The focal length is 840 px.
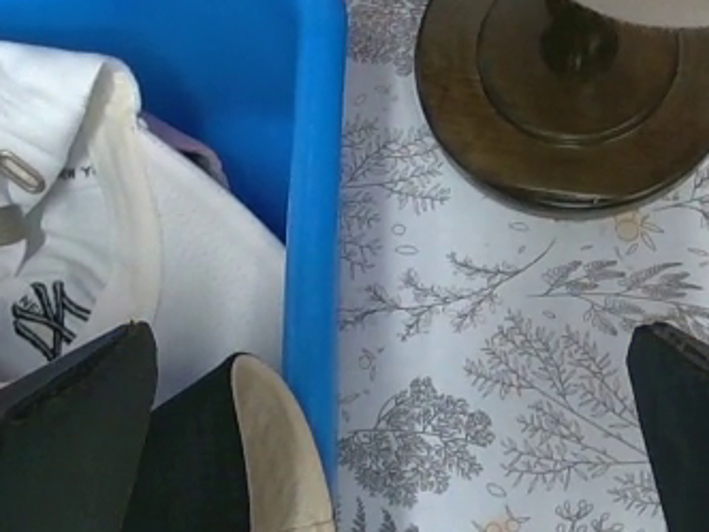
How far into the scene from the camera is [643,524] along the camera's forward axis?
0.365 metres

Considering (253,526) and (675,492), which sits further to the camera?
(253,526)

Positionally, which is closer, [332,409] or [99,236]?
[332,409]

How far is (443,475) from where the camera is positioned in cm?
38.9

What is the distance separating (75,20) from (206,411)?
202mm

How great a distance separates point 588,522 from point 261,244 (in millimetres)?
190

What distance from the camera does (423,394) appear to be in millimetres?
398

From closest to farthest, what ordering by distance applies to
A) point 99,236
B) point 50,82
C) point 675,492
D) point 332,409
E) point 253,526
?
1. point 675,492
2. point 253,526
3. point 332,409
4. point 50,82
5. point 99,236

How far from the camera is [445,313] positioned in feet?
1.322

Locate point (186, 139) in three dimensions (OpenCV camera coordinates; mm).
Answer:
(-78, -59, 396)

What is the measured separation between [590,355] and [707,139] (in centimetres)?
11.2

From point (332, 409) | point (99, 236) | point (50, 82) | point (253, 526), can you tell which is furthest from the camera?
point (99, 236)

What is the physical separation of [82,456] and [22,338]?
26.4cm

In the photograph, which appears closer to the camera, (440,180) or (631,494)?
(631,494)

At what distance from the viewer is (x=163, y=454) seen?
23.9 centimetres

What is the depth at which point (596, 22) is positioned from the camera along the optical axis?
0.352 metres

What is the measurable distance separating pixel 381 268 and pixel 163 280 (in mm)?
106

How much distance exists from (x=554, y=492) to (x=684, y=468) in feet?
0.874

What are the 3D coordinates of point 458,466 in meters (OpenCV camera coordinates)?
(0.048, 0.093, 0.388)

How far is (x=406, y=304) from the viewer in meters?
0.408

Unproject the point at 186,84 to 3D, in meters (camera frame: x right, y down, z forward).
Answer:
(-0.079, -0.086, 0.399)

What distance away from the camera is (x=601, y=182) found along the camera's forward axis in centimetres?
37.7

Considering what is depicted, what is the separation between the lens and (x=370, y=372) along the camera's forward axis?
1.333 ft
